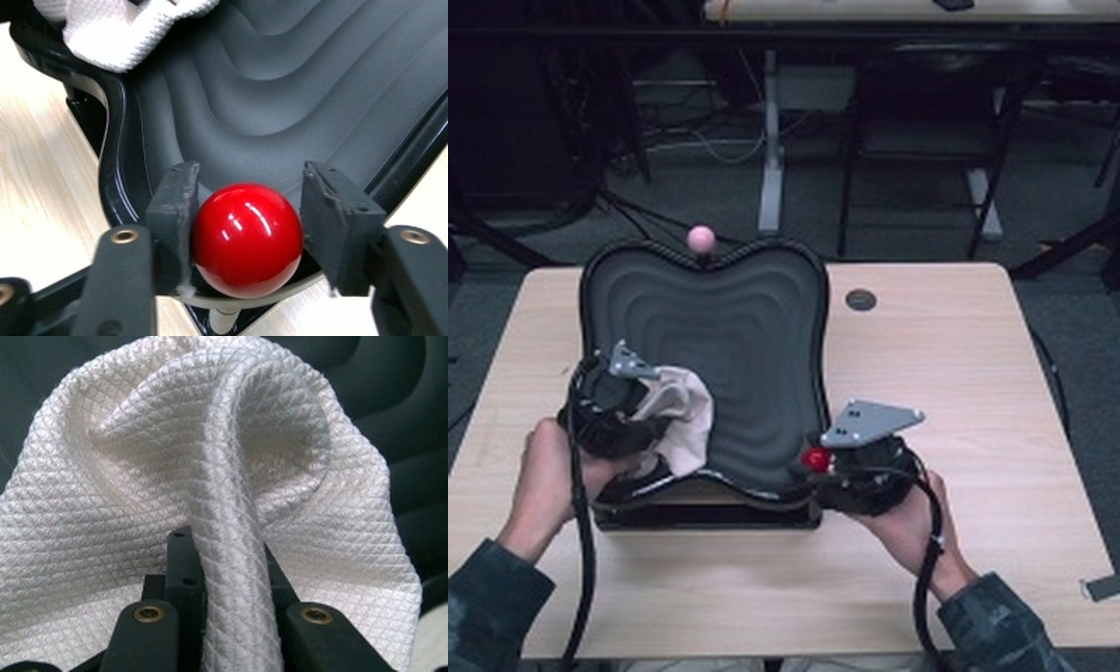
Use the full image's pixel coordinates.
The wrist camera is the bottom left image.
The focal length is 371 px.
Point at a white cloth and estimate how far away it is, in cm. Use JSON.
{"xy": [178, 478], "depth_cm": 13.9}
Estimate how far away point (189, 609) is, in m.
0.082
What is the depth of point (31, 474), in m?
0.126
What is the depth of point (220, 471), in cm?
9.1
